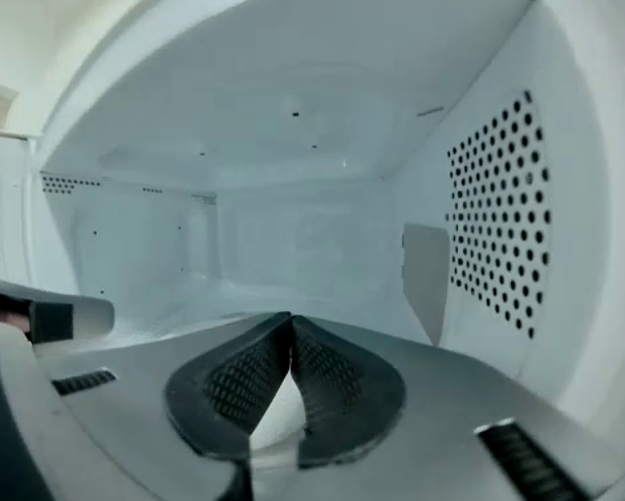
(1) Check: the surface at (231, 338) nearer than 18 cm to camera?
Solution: Yes
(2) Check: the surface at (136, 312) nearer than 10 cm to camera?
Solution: No
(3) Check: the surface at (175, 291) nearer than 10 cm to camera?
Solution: No
